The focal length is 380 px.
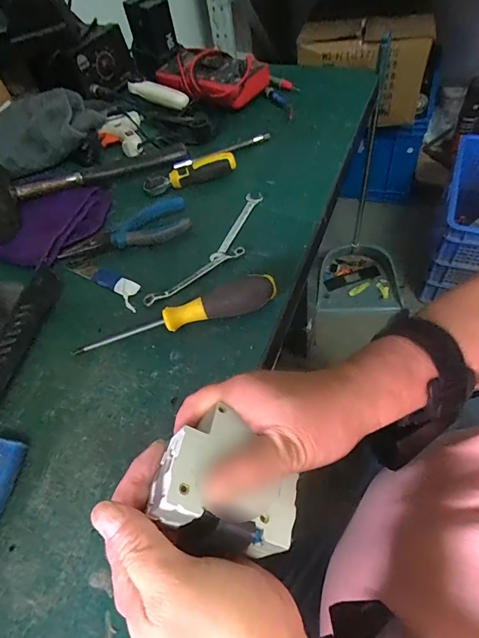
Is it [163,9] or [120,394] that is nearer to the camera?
[120,394]

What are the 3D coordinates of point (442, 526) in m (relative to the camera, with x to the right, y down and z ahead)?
(0.134, 0.137, 0.254)

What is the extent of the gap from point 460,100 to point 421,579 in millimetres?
1961

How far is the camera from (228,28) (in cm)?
136.8

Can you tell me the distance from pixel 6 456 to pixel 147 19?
0.689 meters

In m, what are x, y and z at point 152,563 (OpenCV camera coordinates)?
(-0.039, 0.109, 0.171)

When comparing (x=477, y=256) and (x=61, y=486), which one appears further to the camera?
(x=477, y=256)

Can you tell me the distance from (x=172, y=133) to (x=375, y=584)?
606 mm

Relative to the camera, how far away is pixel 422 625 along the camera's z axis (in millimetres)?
216

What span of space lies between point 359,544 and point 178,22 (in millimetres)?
1808

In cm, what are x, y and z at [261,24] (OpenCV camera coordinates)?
(9.6, -130.6, 170.6)

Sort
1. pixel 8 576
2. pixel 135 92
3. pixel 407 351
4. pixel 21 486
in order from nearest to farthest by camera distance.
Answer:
pixel 407 351 < pixel 8 576 < pixel 21 486 < pixel 135 92

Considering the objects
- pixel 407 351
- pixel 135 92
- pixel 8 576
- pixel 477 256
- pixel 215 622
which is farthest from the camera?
pixel 477 256

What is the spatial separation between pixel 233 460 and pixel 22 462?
215 mm

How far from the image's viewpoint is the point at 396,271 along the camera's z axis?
4.684 feet

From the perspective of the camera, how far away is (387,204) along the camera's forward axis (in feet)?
5.385

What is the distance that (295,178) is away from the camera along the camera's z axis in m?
0.493

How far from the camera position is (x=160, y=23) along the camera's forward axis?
2.129 feet

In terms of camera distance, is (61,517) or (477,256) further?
(477,256)

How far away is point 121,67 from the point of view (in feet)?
2.180

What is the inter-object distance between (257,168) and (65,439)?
15.60 inches

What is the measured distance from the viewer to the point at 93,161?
22.09 inches

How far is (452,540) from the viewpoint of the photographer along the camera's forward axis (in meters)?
0.239
